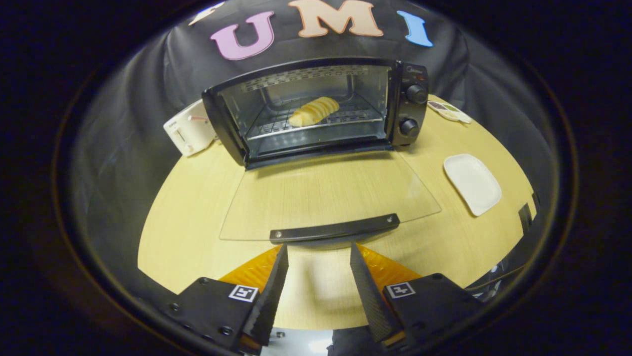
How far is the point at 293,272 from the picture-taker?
15.6cm

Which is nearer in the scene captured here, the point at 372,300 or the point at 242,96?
the point at 372,300

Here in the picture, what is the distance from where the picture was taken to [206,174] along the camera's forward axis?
0.301 metres

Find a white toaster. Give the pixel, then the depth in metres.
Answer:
[189, 128], 0.322 metres

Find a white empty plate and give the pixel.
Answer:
[471, 183]

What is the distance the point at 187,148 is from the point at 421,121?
1.829ft

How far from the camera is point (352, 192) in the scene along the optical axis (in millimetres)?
225

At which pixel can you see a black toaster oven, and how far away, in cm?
(321,106), 25.8 cm

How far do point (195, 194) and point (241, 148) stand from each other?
0.150m

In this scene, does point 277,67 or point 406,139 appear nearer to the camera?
point 277,67

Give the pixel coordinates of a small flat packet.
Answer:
(449, 112)

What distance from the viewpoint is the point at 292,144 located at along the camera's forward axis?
0.278 meters

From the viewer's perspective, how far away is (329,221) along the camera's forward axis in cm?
19.9

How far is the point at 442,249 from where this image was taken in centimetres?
14.0

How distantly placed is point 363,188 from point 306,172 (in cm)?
9.3

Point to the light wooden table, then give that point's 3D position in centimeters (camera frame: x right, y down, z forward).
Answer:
[195,209], at (-22.3, 6.3, 23.9)

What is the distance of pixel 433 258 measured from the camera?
0.135m

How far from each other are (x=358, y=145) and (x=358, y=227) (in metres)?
0.162

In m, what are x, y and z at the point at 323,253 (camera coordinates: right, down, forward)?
(0.008, 0.099, 0.169)

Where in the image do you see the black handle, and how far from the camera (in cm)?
(335, 229), 15.9 cm

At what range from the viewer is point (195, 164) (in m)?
0.340

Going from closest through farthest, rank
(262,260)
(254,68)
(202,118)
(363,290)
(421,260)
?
(363,290) < (262,260) < (421,260) < (202,118) < (254,68)

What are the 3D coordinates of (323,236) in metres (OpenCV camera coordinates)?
(0.007, 0.067, 0.156)
